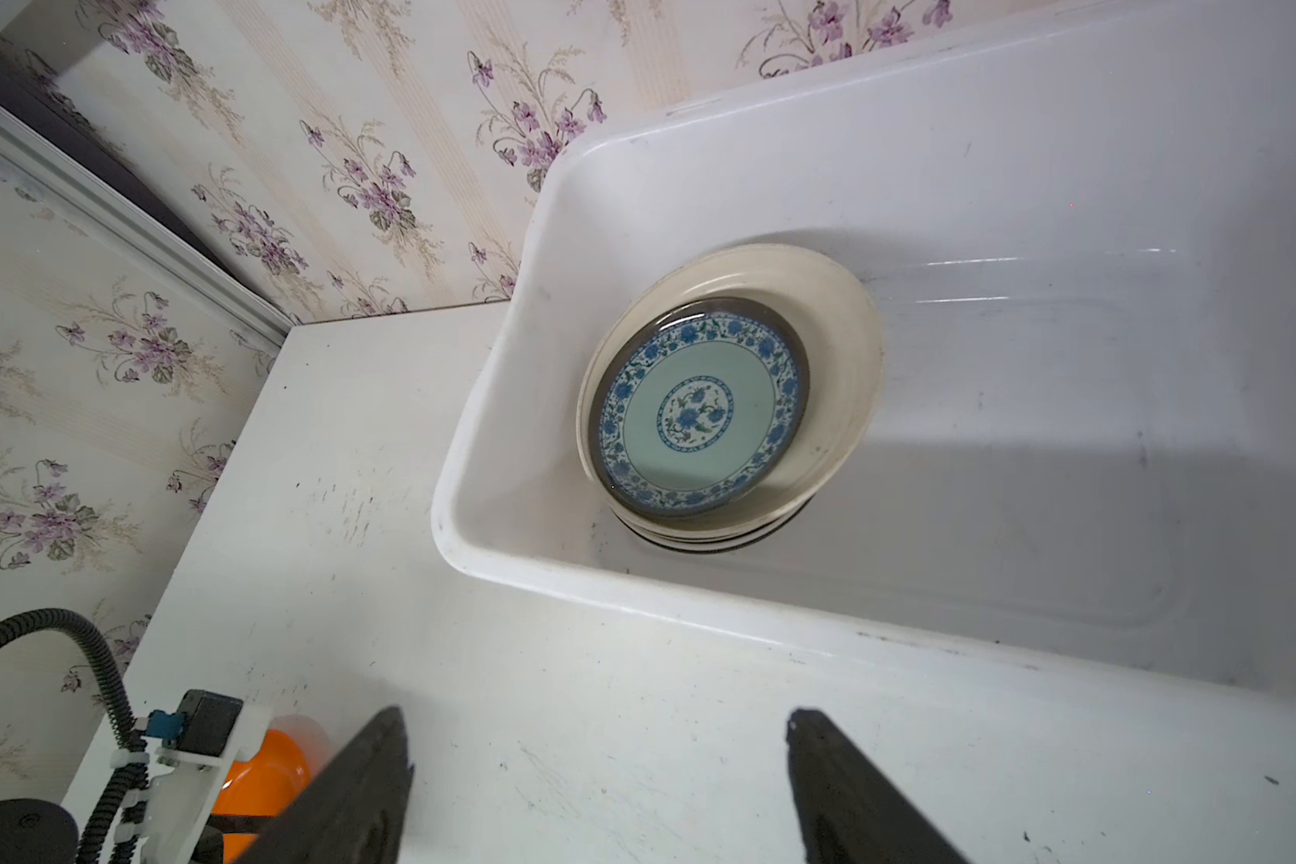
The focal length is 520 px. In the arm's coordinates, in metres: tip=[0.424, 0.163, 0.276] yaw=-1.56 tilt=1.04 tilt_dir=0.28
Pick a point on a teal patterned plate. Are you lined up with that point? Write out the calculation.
Teal patterned plate: pixel (703, 389)
Going straight down, the gripper lands at: (774, 746)
Offset right in the picture ≈ -0.004 m
Offset up in the picture ≈ 0.198 m
Picture right, in the arm's axes = (cos(yaw), sin(yaw)) = (cos(-1.56), sin(-1.56)) = (0.011, -1.000)
Picture up, in the arm's axes = (-sin(yaw), cos(yaw)) = (1.000, 0.011)
Move = offset right × picture right + offset up × picture up = -0.004 × (0.011, -1.000) + 0.198 × (1.000, 0.011) = (0.198, 0.006) m
Target = tip + move = (0.424, 0.163) + (0.198, 0.006) = (0.622, 0.169) m
Length of the move = √(0.198² + 0.006²) = 0.198 m
Lined up (within 0.02 m)? 0.198 ≥ 0.02, so no
